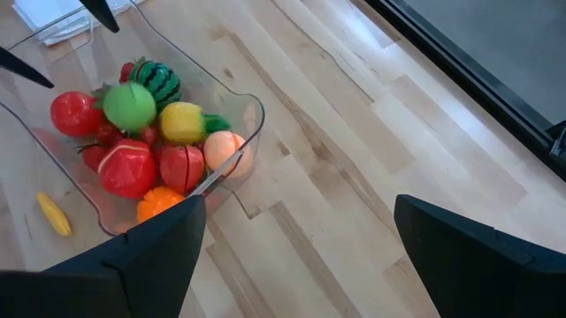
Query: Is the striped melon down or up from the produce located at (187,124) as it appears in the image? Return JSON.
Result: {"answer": "up"}
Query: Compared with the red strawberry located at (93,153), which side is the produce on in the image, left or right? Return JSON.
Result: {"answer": "right"}
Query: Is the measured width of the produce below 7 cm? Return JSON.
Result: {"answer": true}
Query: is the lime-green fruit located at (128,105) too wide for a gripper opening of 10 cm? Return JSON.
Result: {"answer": false}
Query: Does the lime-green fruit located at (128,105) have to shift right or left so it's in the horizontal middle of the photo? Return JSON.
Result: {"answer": "right"}
